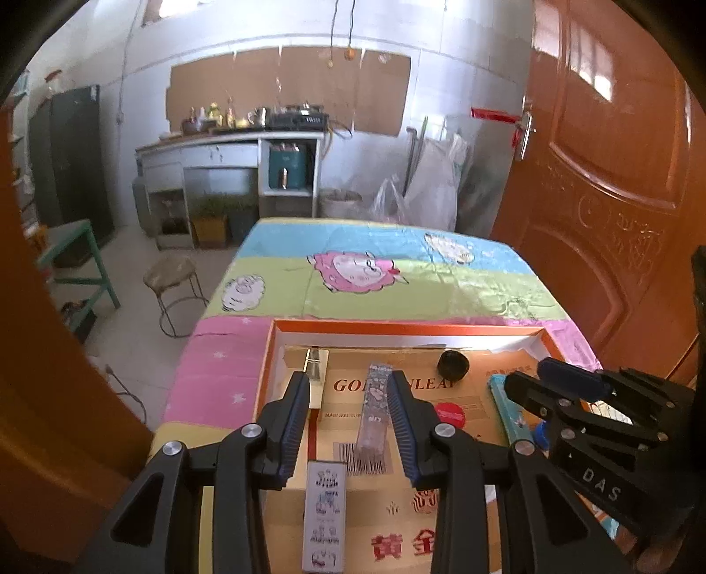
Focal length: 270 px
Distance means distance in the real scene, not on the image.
<question>What's the spatial distance between point <372, 344> and point <359, 451>? Roughly is fine.</question>
<answer>roughly 4 inches</answer>
<question>Could you tell me how far apart point <451, 414> and point <480, 372> really are? Roughly is fine.</question>
<answer>roughly 3 inches</answer>
<question>How far into the scene is point <451, 311>, counting from the camera? Roughly is fine.</question>
<answer>roughly 13 inches</answer>
<question>Report the depth value at point <480, 372>. Roughly is fine.</question>
<answer>roughly 10 inches</answer>
<question>What is the Euclidean distance between point <451, 311> and point <199, 102>? Roughly is fine.</question>
<answer>roughly 86 inches</answer>
